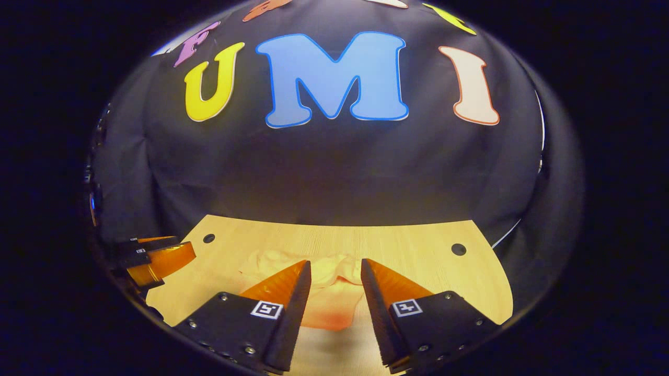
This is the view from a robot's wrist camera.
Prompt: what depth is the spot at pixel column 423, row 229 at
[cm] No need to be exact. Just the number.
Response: 49

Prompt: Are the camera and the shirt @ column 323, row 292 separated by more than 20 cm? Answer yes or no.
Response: Yes.

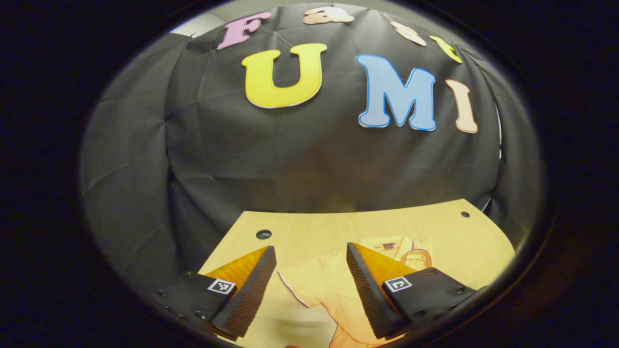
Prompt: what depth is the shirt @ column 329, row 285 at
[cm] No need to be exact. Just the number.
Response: 26

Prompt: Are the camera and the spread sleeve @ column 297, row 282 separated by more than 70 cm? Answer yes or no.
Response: No.

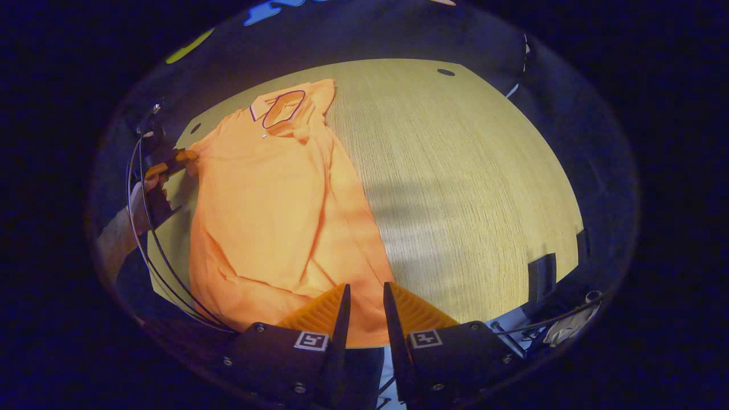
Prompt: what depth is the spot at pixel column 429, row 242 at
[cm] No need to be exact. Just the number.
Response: 19

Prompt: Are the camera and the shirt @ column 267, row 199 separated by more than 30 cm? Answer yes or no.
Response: No.

